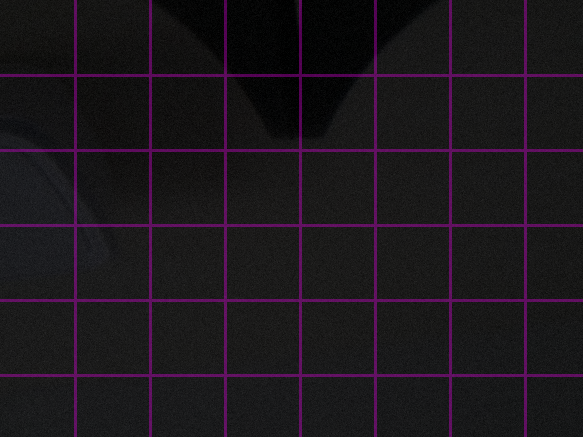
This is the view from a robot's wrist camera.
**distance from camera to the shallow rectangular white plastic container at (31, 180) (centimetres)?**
About 27 centimeters

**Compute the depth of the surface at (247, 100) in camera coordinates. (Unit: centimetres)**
About 32 centimeters

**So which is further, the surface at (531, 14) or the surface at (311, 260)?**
The surface at (311, 260)

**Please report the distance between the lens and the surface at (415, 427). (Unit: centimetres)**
About 59 centimeters

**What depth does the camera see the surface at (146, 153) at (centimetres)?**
About 35 centimeters

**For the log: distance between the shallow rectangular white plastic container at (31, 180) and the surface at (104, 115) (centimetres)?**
About 7 centimeters

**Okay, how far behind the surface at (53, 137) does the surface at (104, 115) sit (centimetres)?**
About 6 centimeters

